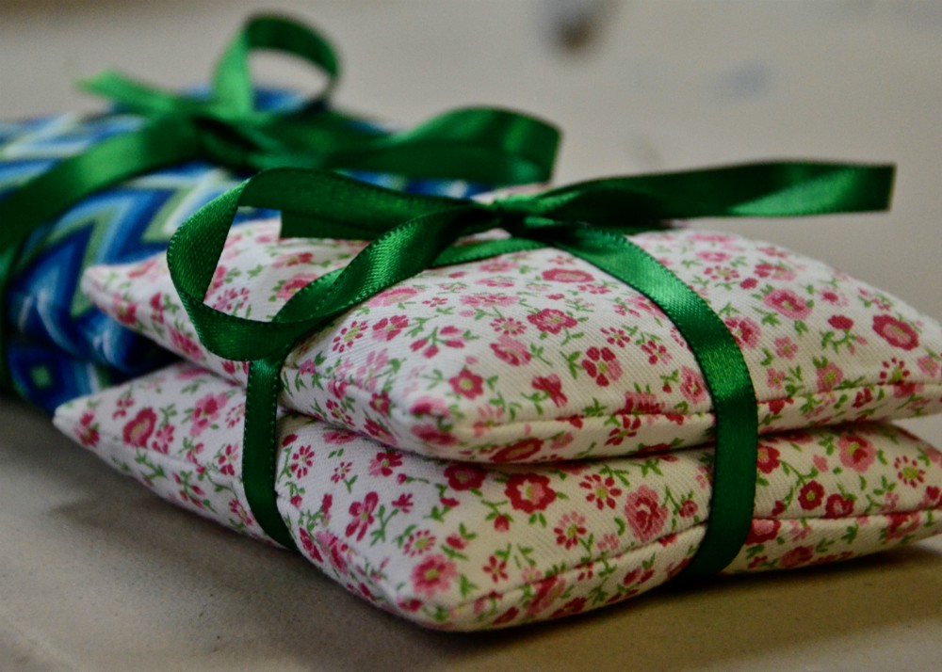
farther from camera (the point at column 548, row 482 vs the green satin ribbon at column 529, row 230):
The green satin ribbon at column 529, row 230.
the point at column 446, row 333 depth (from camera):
0.33 meters.
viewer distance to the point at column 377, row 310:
0.34 meters.
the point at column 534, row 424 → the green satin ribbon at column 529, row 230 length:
0.09 meters.
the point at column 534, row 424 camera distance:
0.32 meters.
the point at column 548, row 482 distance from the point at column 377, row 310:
0.05 meters.
